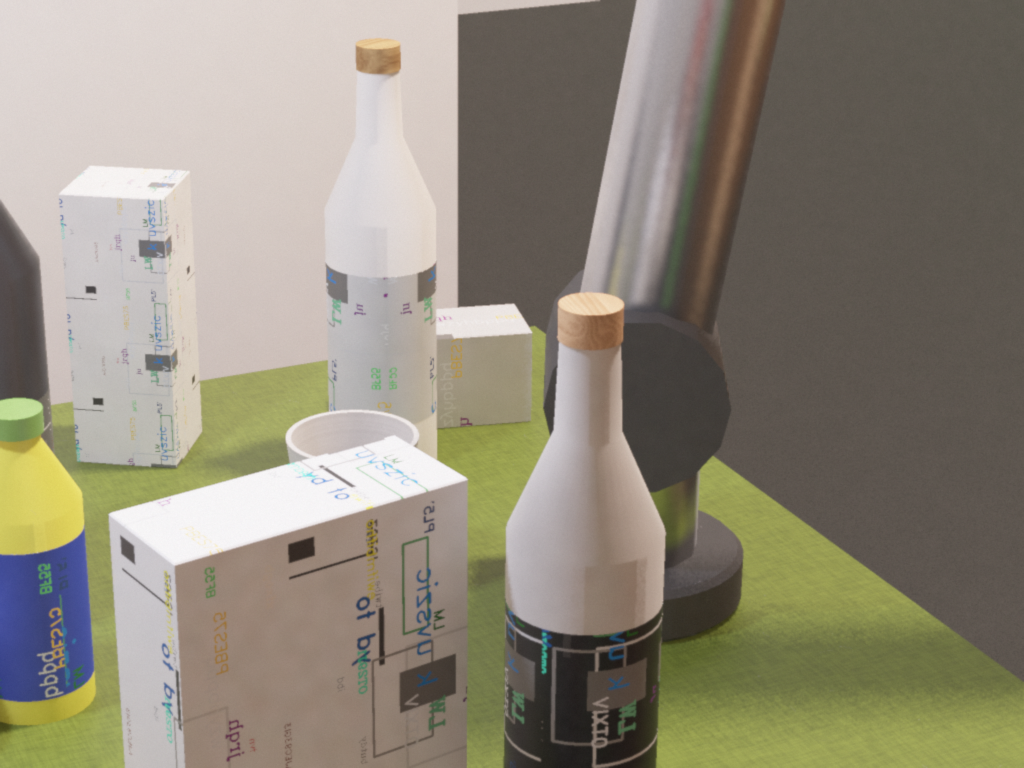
**Which of the two, the box located at (x=131, y=315) or the bottle located at (x=584, y=572), is further from the camera?**
box

**Q: distance between the bottle located at (x=584, y=572) and the spot at pixel (x=142, y=371) in m?**
0.60

**how far away is the spot at pixel (x=249, y=23) from the camera in this shot
In m, please.**
1.84

**Do you think the spot at pixel (x=872, y=731) or the spot at pixel (x=142, y=371) is closer to the camera?**
spot at pixel (x=872, y=731)

**How far back from the lens is the spot at pixel (x=354, y=294) in m?**
1.52

**Work out how far the spot at pixel (x=447, y=761) is from the camera's viewpoint. In m, please.**
1.11

**Can you estimate how far the box located at (x=131, y=315) is from the spot at pixel (x=447, y=761) in m?**
0.54

